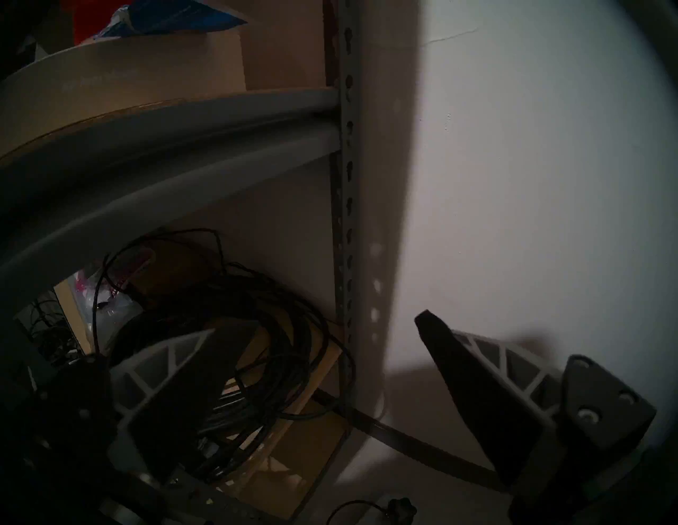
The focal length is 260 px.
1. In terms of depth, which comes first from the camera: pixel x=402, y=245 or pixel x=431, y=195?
Pixel x=431, y=195
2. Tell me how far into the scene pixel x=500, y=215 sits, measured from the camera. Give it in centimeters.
23.6cm
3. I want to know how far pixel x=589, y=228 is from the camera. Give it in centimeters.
19.3cm
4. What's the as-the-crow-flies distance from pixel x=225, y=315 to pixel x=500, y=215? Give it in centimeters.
42.9cm
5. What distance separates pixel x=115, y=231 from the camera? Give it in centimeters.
9.8cm
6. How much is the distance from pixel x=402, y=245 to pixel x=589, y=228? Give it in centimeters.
19.0cm
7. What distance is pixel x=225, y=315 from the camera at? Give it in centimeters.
43.7cm
